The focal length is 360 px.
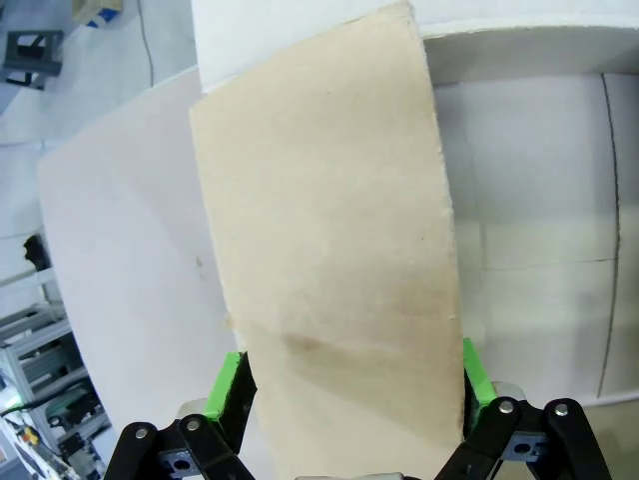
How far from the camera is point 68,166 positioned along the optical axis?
0.38 metres

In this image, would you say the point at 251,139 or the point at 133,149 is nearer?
the point at 251,139

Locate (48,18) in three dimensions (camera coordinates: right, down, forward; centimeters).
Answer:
(-187.0, -156.1, 161.7)

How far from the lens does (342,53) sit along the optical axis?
0.348ft

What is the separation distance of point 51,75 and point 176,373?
2.23m

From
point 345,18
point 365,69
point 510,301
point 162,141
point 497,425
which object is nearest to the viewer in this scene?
point 497,425

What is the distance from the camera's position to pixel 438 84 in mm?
213

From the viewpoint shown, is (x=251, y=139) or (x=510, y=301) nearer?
(x=251, y=139)

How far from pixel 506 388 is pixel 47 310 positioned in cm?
256.6

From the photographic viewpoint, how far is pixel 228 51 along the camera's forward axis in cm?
15.9

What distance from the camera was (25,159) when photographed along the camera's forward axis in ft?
6.11

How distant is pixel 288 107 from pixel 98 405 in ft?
6.79

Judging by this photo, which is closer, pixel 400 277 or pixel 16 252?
pixel 400 277

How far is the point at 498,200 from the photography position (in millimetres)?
216

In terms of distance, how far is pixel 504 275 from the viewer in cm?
22.5

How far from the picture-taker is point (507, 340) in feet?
0.76

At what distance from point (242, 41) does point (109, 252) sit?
321 millimetres

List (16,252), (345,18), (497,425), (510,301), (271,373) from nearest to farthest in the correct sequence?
1. (497,425)
2. (345,18)
3. (271,373)
4. (510,301)
5. (16,252)

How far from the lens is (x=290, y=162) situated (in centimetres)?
13.2

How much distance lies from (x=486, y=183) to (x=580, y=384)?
6.91 inches

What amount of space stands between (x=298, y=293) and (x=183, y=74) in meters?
0.25

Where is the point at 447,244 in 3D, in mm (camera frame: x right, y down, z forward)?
(37, 0, 102)

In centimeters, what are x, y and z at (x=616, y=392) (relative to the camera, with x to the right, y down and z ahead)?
(23.8, 11.8, 20.3)
